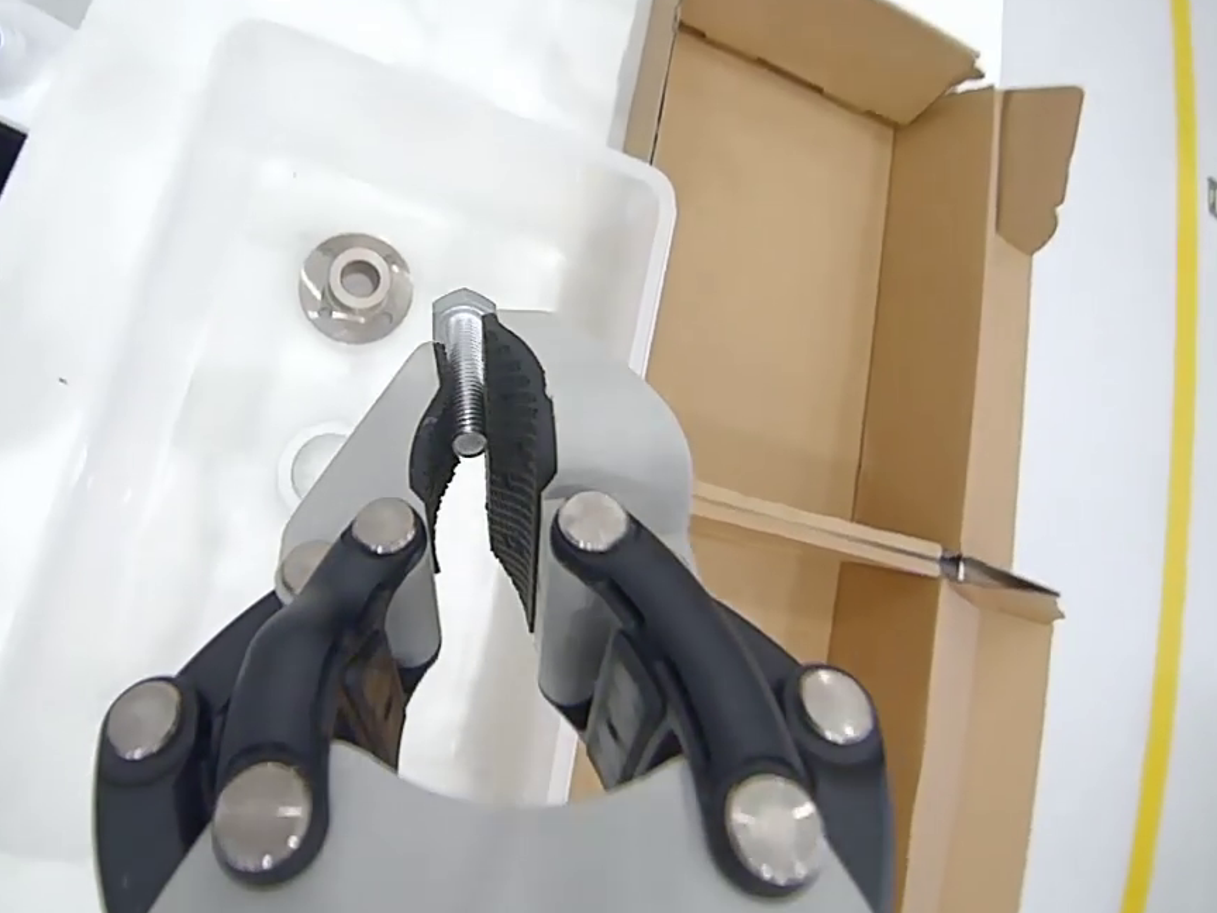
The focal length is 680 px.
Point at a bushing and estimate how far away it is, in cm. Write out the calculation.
Position in the image: (350, 283)
Edges: (297, 288), (412, 288)
Apparent size = 412 - 297 = 115 px
Actual size ≈ 5.5 cm
Depth = focal length × actual size / apparent size = 680 × 5.5 / 115 = 32.5 cm
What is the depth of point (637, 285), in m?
0.303
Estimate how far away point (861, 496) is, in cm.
42.1
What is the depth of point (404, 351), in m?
0.349
